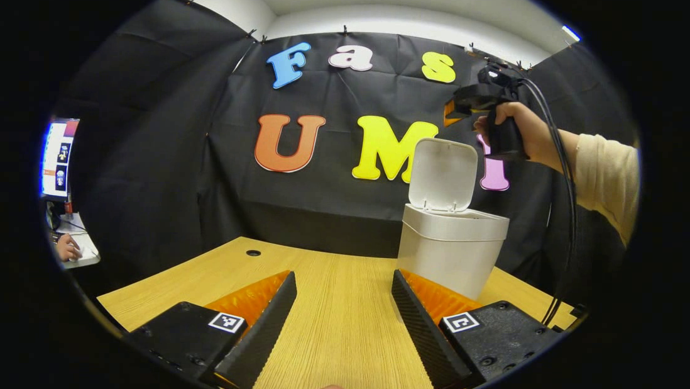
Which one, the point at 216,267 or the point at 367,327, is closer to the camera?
the point at 367,327

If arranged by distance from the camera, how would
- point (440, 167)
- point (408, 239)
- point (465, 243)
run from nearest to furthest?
point (465, 243)
point (408, 239)
point (440, 167)

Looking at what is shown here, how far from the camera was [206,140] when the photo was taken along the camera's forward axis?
69.5 centimetres

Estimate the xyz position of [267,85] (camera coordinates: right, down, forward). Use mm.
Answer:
(-363, -567, 755)

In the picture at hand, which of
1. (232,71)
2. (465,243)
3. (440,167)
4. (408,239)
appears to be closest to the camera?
(465,243)

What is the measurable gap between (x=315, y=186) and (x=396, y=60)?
0.773 m

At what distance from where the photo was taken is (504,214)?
69.3 centimetres

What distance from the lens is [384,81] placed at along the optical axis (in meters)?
0.740

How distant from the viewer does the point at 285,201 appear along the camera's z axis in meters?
0.736

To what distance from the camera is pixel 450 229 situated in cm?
24.3

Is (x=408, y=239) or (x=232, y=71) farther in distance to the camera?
(x=232, y=71)

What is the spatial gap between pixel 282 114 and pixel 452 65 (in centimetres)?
85.7

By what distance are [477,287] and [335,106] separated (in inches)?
32.54

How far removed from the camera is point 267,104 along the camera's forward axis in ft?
2.470

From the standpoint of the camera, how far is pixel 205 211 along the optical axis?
717 millimetres

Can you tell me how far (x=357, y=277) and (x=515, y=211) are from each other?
792mm

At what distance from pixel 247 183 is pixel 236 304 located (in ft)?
2.407

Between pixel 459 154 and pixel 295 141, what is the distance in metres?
0.593

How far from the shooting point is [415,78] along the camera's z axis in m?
0.724

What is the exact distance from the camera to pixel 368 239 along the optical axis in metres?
0.726

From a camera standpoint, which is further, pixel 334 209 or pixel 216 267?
pixel 334 209

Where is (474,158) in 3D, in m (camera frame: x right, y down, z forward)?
(0.313, -0.097, 0.408)

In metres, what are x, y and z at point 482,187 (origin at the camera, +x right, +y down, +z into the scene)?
(0.564, -0.028, 0.689)
